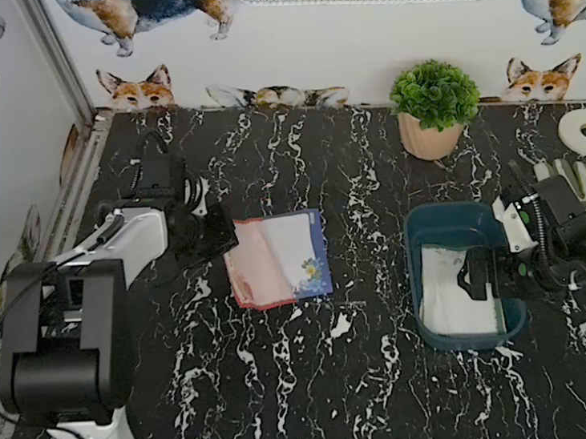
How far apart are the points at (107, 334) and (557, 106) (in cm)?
101.5
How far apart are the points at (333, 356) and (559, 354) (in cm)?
34.3
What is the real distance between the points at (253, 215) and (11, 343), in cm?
59.4
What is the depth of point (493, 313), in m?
0.928
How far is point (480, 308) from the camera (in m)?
0.934
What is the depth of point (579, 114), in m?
1.224
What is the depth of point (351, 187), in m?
1.112
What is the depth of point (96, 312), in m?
0.500
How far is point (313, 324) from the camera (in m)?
0.942
